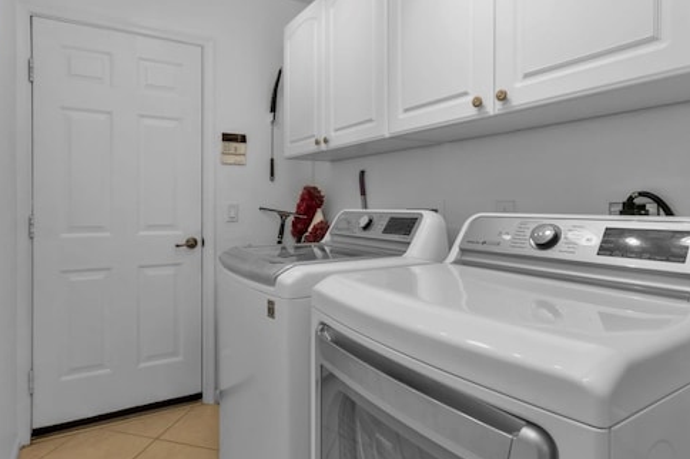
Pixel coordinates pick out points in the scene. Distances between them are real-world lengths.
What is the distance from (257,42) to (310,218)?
1198 millimetres

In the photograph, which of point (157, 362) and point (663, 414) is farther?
point (157, 362)

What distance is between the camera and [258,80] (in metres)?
2.63

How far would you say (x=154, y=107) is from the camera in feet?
7.48

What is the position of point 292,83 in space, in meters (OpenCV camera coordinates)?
(-0.29, -0.78, 2.21)

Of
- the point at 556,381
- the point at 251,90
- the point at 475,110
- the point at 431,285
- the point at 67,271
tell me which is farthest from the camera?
the point at 251,90

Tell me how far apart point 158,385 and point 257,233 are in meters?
1.04

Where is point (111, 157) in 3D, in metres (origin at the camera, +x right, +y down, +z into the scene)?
(-1.27, -0.39, 2.17)

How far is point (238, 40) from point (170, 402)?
86.8 inches

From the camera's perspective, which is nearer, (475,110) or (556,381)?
(556,381)

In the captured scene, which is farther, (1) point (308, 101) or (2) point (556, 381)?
(1) point (308, 101)

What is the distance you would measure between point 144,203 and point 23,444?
4.27ft

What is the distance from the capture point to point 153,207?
2304 millimetres

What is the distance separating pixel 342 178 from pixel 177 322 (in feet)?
4.17

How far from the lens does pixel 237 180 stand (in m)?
2.56

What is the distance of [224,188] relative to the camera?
2.52 meters

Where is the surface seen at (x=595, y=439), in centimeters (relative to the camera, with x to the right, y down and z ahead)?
(28, 24, 53)

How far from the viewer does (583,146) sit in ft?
4.52

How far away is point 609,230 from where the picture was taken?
3.47ft

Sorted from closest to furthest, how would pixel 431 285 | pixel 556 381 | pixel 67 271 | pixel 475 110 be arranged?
1. pixel 556 381
2. pixel 431 285
3. pixel 475 110
4. pixel 67 271

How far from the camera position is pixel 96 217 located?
7.05 ft

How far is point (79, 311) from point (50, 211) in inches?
21.2

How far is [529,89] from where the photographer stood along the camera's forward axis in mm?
1158
